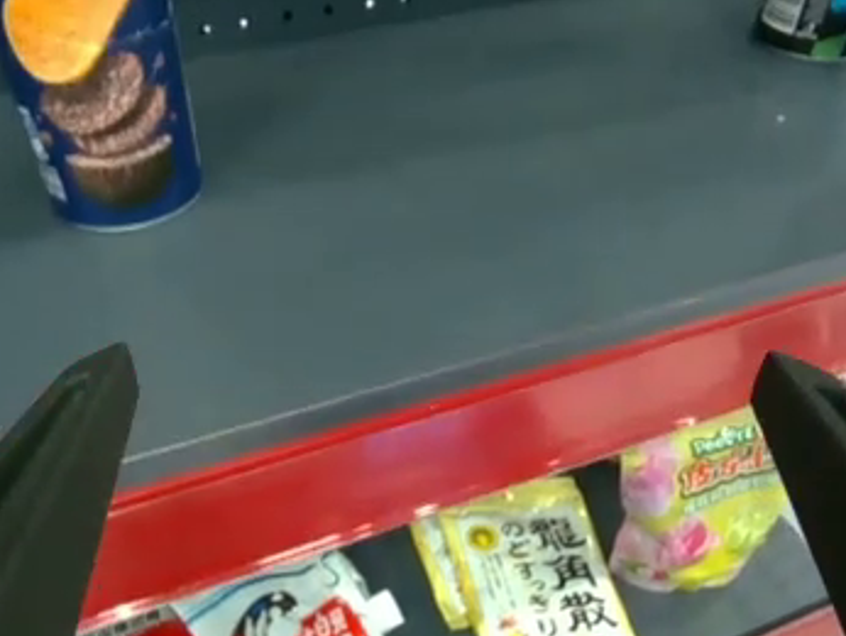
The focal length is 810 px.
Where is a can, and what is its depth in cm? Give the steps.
Position in the image: (79, 15)
Endpoints: (16, 100), (180, 69)
Size in pixels = √((180 - 16)² + (100 - 69)²) = 167 px
Real size ≈ 6.2 cm
Depth = focal length × real size / size in pixels = 810 × 6.2 / 167 = 30.1 cm
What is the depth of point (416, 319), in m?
0.292
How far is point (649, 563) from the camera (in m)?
0.662
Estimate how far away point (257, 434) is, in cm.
25.6
